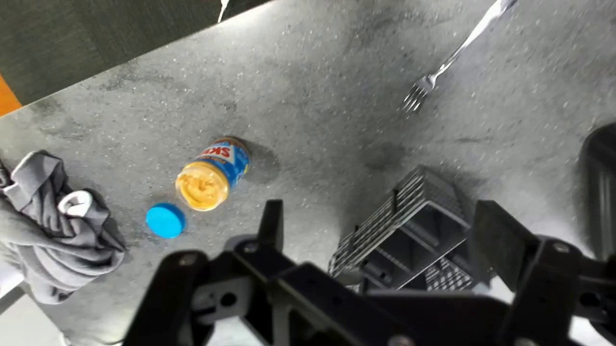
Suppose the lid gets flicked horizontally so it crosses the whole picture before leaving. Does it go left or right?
right
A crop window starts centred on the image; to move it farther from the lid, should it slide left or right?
right
